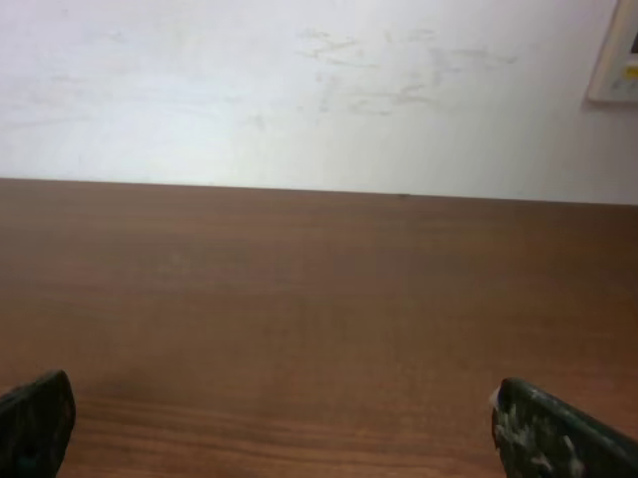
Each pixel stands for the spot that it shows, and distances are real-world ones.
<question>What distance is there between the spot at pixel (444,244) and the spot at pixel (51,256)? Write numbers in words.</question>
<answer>forty-three centimetres</answer>
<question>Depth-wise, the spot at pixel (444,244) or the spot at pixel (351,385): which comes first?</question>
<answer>the spot at pixel (351,385)</answer>
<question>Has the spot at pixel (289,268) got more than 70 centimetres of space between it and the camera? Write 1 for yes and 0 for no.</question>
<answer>0</answer>
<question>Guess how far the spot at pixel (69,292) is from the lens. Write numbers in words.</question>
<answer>thirty-nine centimetres</answer>
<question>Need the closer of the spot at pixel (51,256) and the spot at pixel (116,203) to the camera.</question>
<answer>the spot at pixel (51,256)</answer>
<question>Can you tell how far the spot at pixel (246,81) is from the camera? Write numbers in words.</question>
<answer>fifty-six centimetres</answer>
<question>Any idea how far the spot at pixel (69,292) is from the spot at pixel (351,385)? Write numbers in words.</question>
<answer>twenty-seven centimetres</answer>
